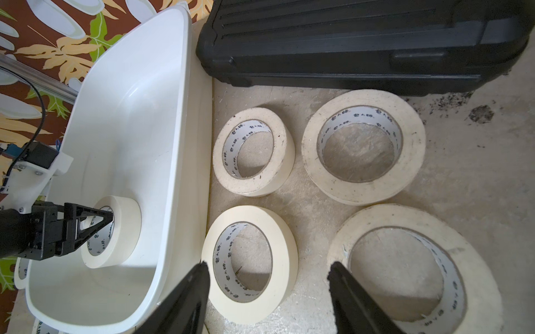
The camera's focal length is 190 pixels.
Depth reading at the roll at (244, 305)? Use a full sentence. Looking through the camera, the roll at (244, 305) is about 0.203 m away.
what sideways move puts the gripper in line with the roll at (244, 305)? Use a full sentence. To line the gripper up with the roll at (244, 305), it needs to move 0.025 m to the left.
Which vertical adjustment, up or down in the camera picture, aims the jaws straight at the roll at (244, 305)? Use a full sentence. Going by the hand-eye camera, the hand must shift toward the roll at (244, 305) down.
